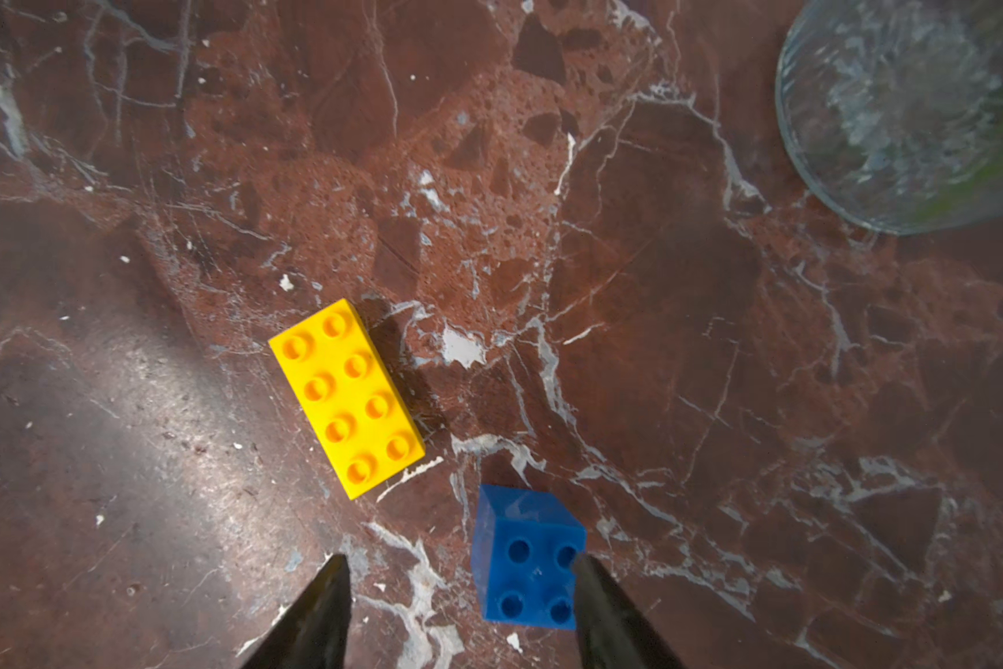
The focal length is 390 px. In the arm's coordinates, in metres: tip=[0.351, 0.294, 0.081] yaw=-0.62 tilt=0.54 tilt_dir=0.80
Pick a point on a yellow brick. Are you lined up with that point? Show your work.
Yellow brick: at (328, 357)
Going straight down, the gripper lands at: (447, 489)
Error right in the picture ~ -0.046 m
Error up in the picture ~ 0.051 m
Picture right, in the arm's axes = (cos(yaw), sin(yaw)) = (cos(-0.62), sin(-0.62)) = (0.814, -0.581)
Picture up, in the arm's axes = (-sin(yaw), cos(yaw)) = (0.581, 0.814)
Move = error right * picture right + error up * picture up = -0.046 * (0.814, -0.581) + 0.051 * (0.581, 0.814) = (-0.008, 0.068) m
Target = tip + move = (0.351, 0.294) + (-0.008, 0.068) = (0.343, 0.362) m
Length of the move = sqrt((-0.008)**2 + 0.068**2) = 0.068 m
Lined up (within 0.02 m)? 0.068 >= 0.02, so no
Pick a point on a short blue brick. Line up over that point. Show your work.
Short blue brick: at (528, 537)
Going straight down, the gripper lands at: (447, 489)
Error right in the picture ~ 0.025 m
Error up in the picture ~ -0.004 m
Picture right, in the arm's axes = (cos(yaw), sin(yaw)) = (cos(-0.62), sin(-0.62)) = (0.814, -0.581)
Picture up, in the arm's axes = (-sin(yaw), cos(yaw)) = (0.581, 0.814)
Move = error right * picture right + error up * picture up = 0.025 * (0.814, -0.581) + (-0.004) * (0.581, 0.814) = (0.018, -0.018) m
Target = tip + move = (0.351, 0.294) + (0.018, -0.018) = (0.369, 0.276) m
Length of the move = sqrt(0.018**2 + (-0.018)**2) = 0.025 m
Already lined up (within 0.02 m)? 0.025 >= 0.02, so no
